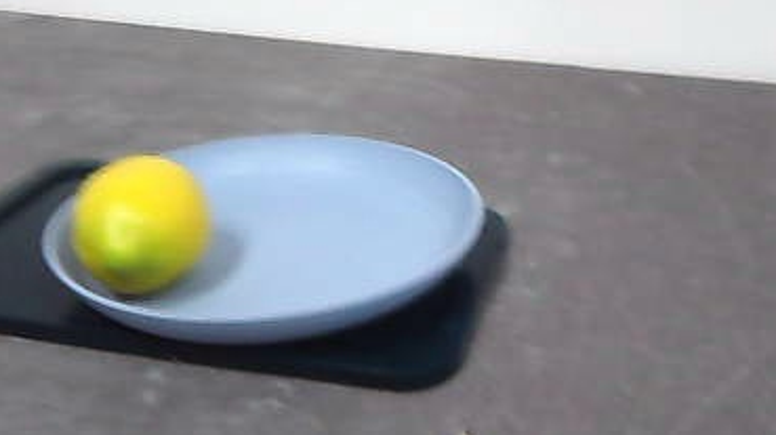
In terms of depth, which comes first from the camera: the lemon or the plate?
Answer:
That would be the lemon.
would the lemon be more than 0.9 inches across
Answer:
yep
